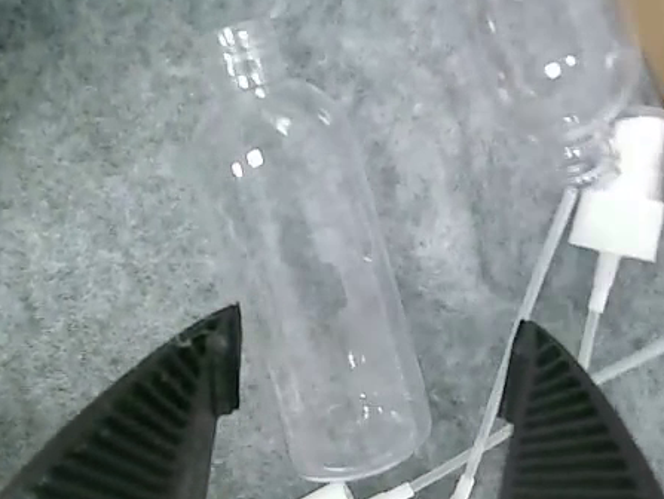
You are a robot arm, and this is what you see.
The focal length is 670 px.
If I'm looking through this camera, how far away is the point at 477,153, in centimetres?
about 19.4 cm

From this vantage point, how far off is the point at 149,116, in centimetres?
about 17.9 cm

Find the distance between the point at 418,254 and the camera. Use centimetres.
about 19.8 cm

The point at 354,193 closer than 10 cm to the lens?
no

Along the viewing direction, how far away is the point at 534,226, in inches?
about 7.9 in

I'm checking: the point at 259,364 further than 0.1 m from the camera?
yes

